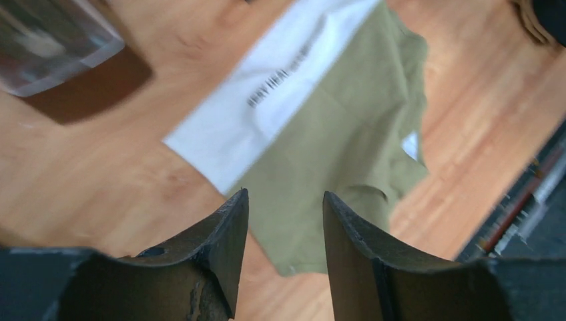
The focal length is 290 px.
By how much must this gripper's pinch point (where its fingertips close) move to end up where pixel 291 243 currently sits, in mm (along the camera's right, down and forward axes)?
(4, 62, 140)

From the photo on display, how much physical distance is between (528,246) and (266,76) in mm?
377

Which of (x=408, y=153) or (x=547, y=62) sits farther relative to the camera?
(x=547, y=62)

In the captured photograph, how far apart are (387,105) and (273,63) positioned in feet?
0.434

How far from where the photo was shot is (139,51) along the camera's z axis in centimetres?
26.6

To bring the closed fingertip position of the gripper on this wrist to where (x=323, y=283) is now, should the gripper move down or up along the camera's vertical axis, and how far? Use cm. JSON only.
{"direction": "down", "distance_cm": 10.5}

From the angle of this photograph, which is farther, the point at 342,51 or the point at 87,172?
the point at 342,51

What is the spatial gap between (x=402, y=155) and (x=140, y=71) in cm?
27.9

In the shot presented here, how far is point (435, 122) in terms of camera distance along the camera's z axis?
33.2cm

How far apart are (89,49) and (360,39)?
25.3cm

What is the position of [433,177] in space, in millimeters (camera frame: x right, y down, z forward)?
(166, 16, 328)

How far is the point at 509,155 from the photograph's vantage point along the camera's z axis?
35.3 centimetres

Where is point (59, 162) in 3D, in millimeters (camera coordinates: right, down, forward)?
(-199, 0, 248)

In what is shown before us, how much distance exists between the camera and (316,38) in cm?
30.3

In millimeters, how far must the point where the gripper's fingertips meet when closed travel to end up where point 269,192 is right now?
139

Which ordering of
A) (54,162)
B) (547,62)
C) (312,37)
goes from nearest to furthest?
(54,162) → (312,37) → (547,62)

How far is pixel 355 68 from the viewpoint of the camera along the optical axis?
31.2 centimetres

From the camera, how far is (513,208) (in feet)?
1.164

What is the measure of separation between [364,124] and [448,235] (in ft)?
0.533

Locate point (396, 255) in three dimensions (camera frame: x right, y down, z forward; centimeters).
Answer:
(2.7, 2.3, 7.2)

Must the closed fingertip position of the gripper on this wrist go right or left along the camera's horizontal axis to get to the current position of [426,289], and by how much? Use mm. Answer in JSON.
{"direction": "right", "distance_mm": 24}

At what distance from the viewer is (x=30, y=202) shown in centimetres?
24.2

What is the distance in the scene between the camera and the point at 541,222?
359 mm

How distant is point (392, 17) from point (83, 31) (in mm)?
299

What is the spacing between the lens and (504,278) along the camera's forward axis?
3.3cm

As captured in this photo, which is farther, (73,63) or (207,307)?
(73,63)

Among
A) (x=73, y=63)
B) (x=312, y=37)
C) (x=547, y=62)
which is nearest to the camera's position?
(x=73, y=63)
